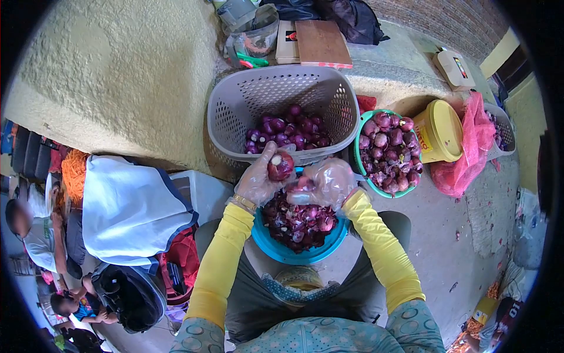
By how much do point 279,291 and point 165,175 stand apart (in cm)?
43.3

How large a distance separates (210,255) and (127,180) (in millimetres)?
247

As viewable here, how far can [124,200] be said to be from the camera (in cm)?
28.8

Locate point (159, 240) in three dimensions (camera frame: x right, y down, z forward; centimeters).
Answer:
(-27.2, 14.8, 34.3)

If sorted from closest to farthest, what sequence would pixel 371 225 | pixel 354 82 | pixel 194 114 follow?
pixel 371 225
pixel 194 114
pixel 354 82

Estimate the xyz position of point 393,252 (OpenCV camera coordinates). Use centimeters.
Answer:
(22.6, 14.4, 27.1)

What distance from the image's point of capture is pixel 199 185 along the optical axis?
20.75 inches

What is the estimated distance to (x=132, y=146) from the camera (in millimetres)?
282

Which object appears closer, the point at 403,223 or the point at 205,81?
the point at 403,223

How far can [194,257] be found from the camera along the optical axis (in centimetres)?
43.3

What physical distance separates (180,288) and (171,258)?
0.095m

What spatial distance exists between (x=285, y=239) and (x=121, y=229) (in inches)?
24.96

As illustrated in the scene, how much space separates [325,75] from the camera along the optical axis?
20.98 inches

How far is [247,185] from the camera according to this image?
13.66 inches

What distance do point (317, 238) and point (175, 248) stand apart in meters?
0.543

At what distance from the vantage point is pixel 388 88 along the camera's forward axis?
0.581 m

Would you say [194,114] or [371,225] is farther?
[194,114]

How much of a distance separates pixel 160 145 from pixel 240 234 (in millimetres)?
271

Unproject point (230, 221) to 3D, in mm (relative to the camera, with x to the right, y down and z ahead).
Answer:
(-88, 86, 338)

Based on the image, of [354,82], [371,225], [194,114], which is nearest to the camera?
[371,225]

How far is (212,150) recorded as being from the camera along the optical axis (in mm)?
644

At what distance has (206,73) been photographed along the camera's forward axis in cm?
54.6

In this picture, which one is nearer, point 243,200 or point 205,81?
point 243,200
